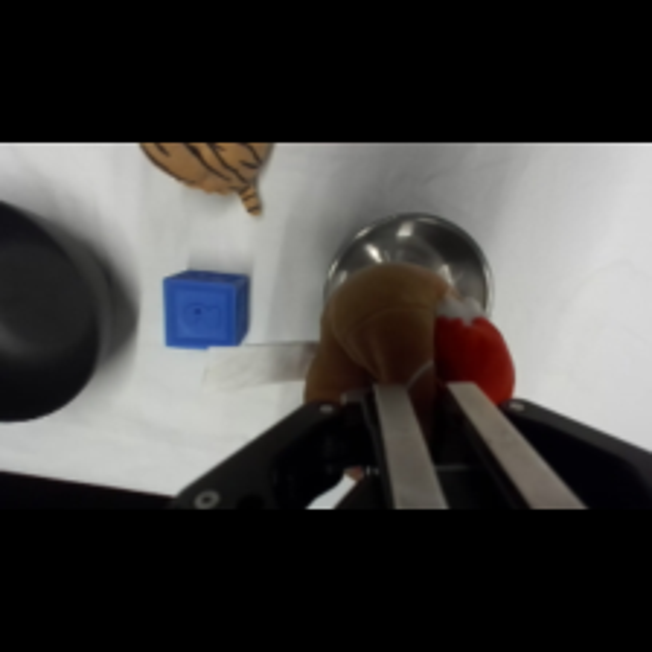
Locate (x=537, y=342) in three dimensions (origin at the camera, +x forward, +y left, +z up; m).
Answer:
(0.334, -0.199, -0.011)

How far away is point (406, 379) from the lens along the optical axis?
0.120m

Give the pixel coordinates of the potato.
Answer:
(391, 333)

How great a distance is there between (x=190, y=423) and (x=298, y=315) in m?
0.155

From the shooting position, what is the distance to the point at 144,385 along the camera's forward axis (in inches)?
13.26

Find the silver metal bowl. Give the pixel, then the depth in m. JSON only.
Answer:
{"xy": [411, 248], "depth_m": 0.290}

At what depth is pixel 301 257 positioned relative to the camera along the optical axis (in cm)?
30.7

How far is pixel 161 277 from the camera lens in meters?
0.309

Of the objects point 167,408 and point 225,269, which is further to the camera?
point 167,408

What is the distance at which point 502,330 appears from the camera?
0.330m

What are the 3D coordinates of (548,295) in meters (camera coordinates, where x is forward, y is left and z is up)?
(0.322, -0.202, 0.032)

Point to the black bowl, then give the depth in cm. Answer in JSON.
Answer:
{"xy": [50, 333], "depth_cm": 31.8}

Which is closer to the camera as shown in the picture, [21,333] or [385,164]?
[385,164]

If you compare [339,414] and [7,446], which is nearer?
[339,414]

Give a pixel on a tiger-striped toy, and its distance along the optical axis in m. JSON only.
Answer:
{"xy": [213, 164], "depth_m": 0.233}

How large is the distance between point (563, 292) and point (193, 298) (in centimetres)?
32.2

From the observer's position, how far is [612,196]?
299 millimetres

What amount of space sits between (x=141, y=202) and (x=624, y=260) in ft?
1.387

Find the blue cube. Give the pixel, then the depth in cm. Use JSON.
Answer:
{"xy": [205, 309], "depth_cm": 27.0}

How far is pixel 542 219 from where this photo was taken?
0.994 feet

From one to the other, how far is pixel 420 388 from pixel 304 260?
211 millimetres

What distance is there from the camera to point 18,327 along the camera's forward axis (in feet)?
1.035
